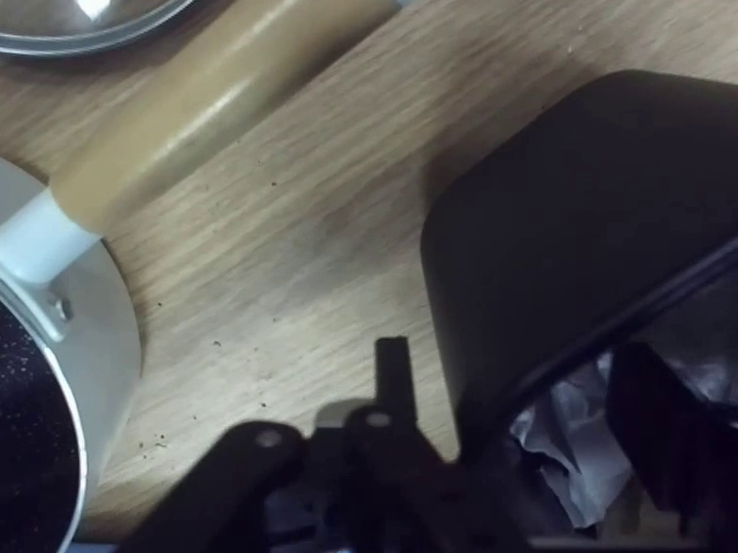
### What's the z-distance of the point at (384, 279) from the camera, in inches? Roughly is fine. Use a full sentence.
The camera sees the point at (384, 279) at a depth of 11 in.

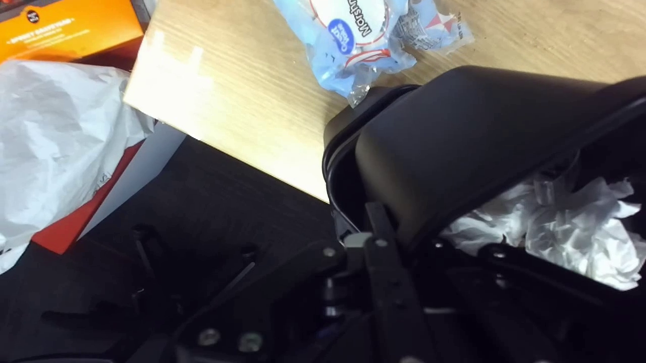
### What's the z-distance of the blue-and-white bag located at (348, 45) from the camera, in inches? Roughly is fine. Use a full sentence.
The camera sees the blue-and-white bag located at (348, 45) at a depth of 15 in.

